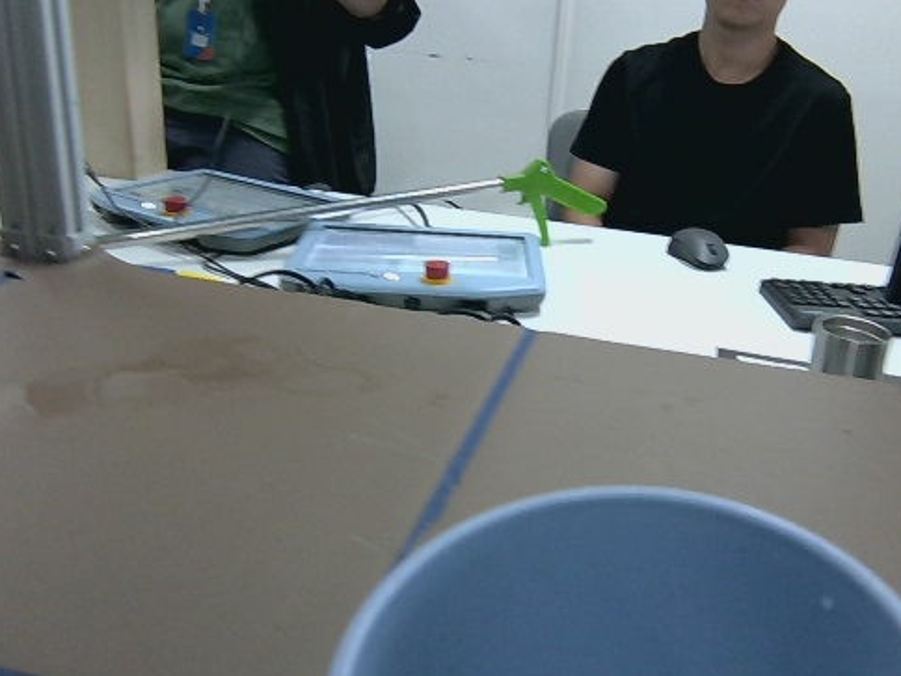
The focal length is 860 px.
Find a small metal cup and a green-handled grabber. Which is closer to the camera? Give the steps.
Small metal cup: at (847, 343), depth ≈ 65.2 cm
Green-handled grabber: at (537, 185), depth ≈ 119.0 cm
Depths: 65.2 < 119.0
Closer: small metal cup
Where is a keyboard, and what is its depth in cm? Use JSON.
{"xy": [797, 300], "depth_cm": 104.7}
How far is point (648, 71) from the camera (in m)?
1.52
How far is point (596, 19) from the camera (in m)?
2.43
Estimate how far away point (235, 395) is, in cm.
52.4
